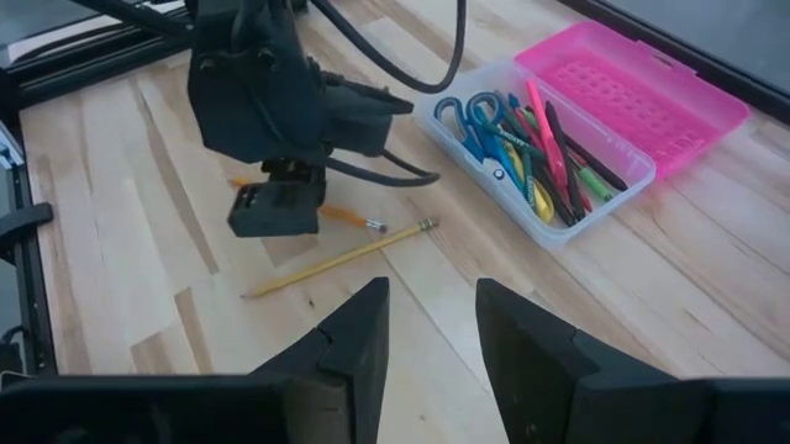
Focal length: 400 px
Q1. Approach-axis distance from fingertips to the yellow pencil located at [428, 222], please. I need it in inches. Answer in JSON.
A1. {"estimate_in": 10.4}

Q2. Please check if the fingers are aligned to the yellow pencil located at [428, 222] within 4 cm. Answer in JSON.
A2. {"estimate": false}

